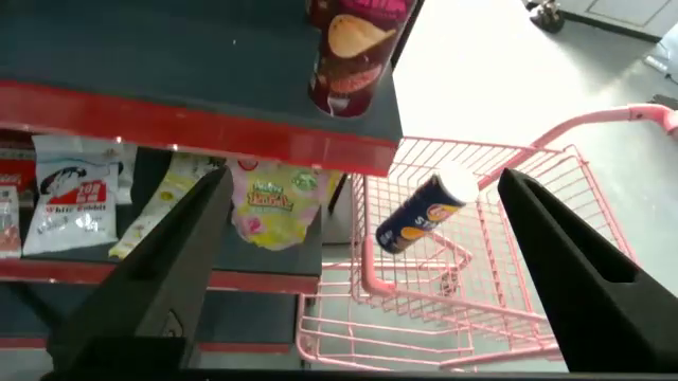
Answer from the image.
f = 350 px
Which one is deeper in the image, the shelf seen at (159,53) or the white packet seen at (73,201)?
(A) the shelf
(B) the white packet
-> B
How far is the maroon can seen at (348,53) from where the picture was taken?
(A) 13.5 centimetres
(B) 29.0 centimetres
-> B
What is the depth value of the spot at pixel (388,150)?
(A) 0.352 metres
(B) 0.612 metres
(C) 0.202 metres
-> A
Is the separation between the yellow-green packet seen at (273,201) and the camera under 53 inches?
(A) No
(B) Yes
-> B
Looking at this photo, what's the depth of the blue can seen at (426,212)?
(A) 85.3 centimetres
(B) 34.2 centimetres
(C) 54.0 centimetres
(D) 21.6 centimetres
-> C
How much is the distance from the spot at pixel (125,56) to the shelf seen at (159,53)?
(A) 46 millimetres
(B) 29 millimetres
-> B
